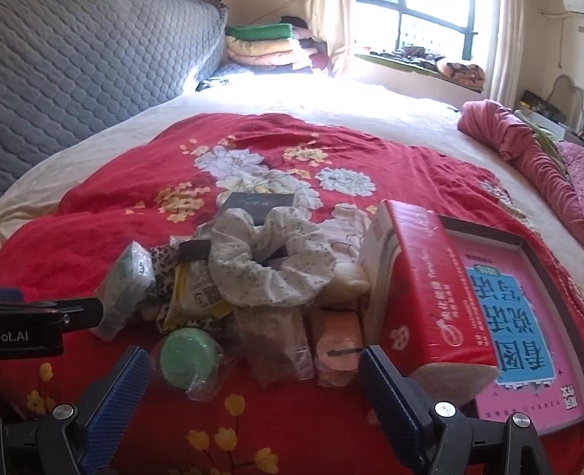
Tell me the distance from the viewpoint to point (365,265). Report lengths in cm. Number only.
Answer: 27.4
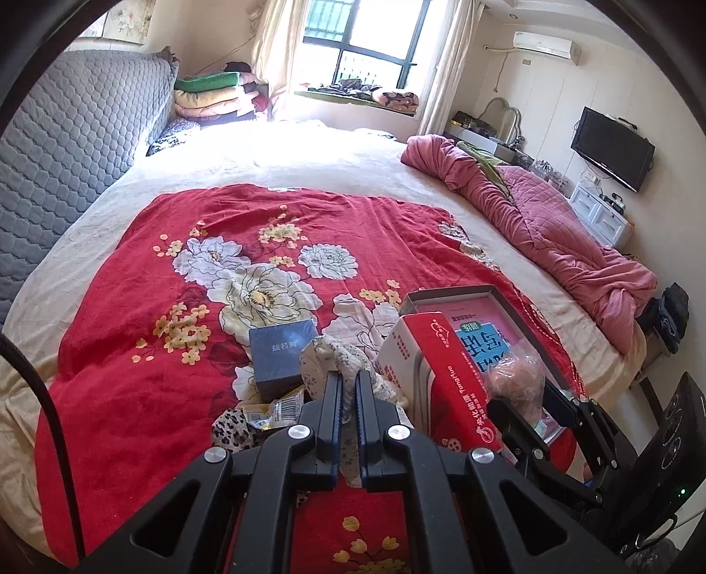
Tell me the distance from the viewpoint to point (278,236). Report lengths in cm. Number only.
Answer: 49.6
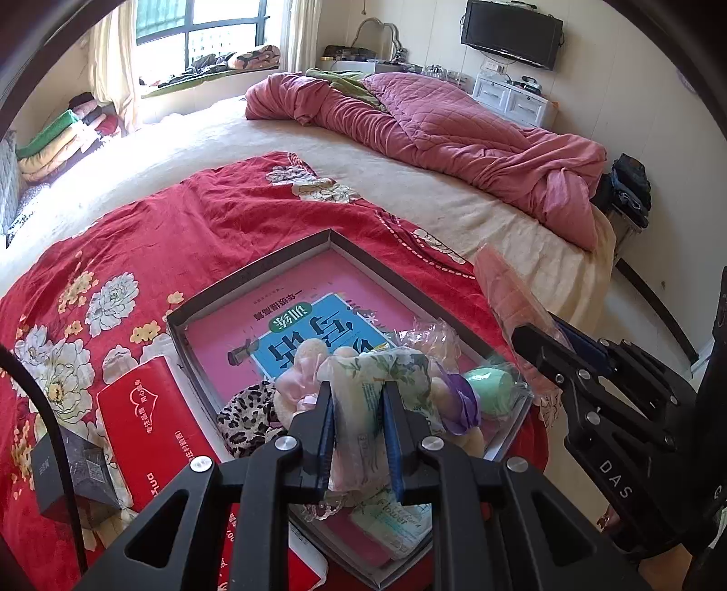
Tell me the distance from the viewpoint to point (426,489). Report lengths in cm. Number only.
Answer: 6.3
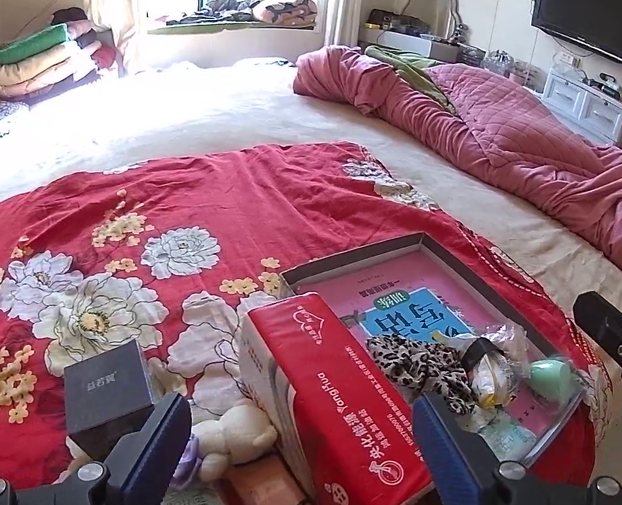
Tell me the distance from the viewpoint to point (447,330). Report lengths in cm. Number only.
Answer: 37.7
